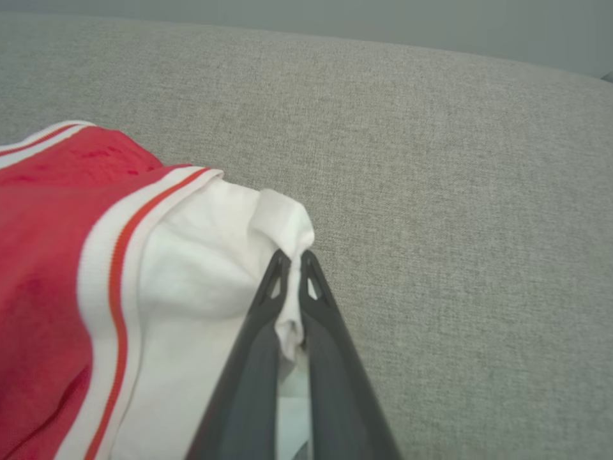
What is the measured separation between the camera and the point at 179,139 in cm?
16.9

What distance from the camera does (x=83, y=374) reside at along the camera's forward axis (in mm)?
104

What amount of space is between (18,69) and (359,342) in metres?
0.27

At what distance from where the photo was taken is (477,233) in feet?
0.53

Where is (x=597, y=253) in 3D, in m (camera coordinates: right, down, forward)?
(0.149, 0.012, 0.167)

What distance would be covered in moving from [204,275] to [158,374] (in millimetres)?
39

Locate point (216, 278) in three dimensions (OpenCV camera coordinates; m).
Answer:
(-0.032, 0.017, 0.110)

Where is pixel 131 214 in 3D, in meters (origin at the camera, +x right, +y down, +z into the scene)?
(-0.067, -0.006, 0.114)

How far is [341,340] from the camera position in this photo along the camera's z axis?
0.07m

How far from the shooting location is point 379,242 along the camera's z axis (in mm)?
153

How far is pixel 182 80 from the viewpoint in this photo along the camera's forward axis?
19.3cm

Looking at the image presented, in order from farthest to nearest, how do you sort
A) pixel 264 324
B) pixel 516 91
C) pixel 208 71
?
1. pixel 516 91
2. pixel 208 71
3. pixel 264 324

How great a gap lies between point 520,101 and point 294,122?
0.16 m

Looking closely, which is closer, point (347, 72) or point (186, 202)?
point (186, 202)

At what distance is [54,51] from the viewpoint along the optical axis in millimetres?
199

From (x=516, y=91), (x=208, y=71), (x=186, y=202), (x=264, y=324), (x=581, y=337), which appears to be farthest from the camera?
(x=516, y=91)

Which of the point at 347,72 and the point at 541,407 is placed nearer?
the point at 541,407

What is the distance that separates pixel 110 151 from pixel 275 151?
83mm

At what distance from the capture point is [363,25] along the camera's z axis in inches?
16.62

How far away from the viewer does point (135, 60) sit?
0.20m

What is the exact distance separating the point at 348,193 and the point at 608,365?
13.8 cm

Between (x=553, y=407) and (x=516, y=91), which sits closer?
(x=553, y=407)

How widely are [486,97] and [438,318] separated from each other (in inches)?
6.27
